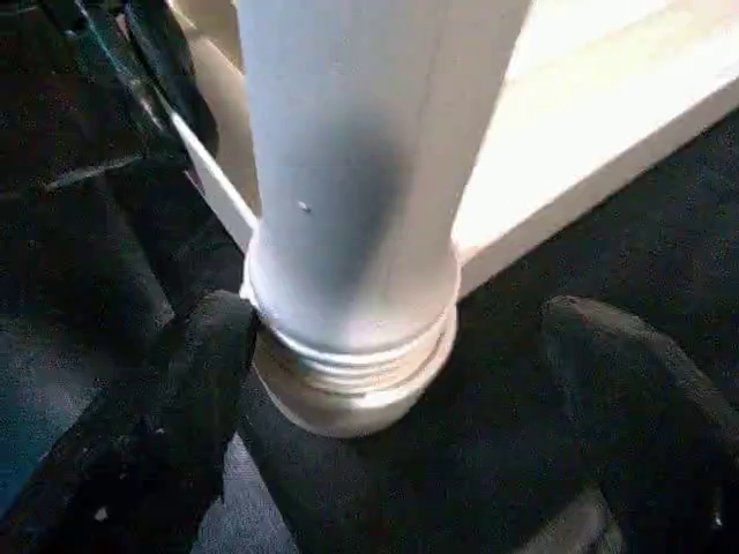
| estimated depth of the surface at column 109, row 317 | 14.3 cm. |
